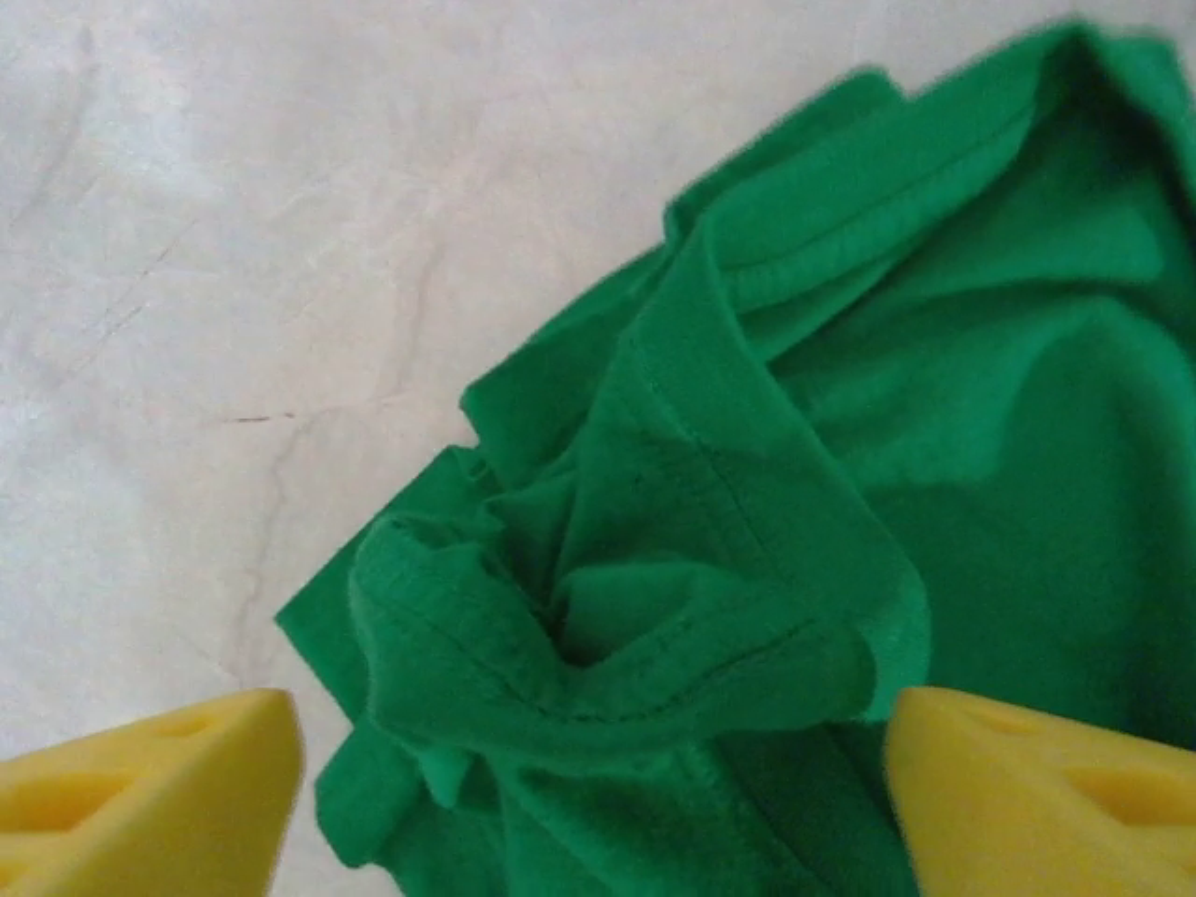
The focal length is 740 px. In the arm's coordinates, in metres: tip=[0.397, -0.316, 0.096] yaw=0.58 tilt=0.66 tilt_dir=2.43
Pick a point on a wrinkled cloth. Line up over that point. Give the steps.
Wrinkled cloth: at (856, 447)
Where the gripper would land: (660, 663)
Error right in the image ≈ 0.040 m
Error up in the image ≈ 0.042 m
Image right, in the arm's axes = (cos(yaw), sin(yaw)) = (cos(0.58), sin(0.58)) = (0.836, 0.548)
Image up, in the arm's axes = (-sin(yaw), cos(yaw)) = (-0.548, 0.836)
Move = error right × image right + error up × image up = 0.040 × (0.836, 0.548) + 0.042 × (-0.548, 0.836) = (0.010, 0.057) m
Goal = tip + move = (0.397, -0.316) + (0.010, 0.057) = (0.407, -0.259) m
Distance to move = √(0.010² + 0.057²) = 0.058 m
Lined up before the move (within 0.02 m)? 0.058 ≥ 0.02, so no
